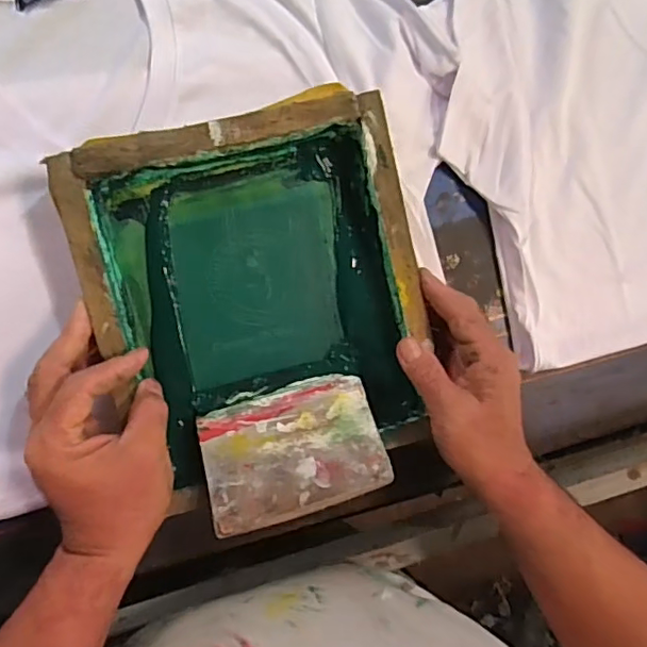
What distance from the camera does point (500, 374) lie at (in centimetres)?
40.8

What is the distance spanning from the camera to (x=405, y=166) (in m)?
0.495

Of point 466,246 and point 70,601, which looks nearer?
point 70,601

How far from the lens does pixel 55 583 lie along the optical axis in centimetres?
37.0

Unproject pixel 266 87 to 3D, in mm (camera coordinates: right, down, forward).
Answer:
(-46, -191, 482)

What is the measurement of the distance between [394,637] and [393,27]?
0.446m

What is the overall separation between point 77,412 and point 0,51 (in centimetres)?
29.0

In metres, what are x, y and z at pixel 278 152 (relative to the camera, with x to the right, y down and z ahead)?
(-0.035, -0.131, 0.456)

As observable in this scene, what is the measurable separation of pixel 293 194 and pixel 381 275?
0.093 metres

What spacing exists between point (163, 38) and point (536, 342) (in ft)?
1.296

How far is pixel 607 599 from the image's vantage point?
1.283 ft

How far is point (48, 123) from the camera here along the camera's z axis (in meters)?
0.460

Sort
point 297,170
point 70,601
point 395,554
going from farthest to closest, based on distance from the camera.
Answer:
point 395,554, point 297,170, point 70,601

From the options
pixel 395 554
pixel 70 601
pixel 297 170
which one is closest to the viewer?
pixel 70 601

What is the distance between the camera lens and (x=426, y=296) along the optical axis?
1.476ft

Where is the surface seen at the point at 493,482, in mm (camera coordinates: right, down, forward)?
(117, 109, 409)

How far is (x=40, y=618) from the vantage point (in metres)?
0.359

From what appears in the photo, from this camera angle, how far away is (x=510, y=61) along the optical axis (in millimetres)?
506

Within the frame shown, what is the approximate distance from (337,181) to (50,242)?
229mm

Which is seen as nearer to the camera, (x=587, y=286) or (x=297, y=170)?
(x=297, y=170)

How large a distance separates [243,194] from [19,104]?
0.184 metres

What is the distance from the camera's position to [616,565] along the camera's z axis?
0.395m

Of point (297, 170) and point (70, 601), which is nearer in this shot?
point (70, 601)
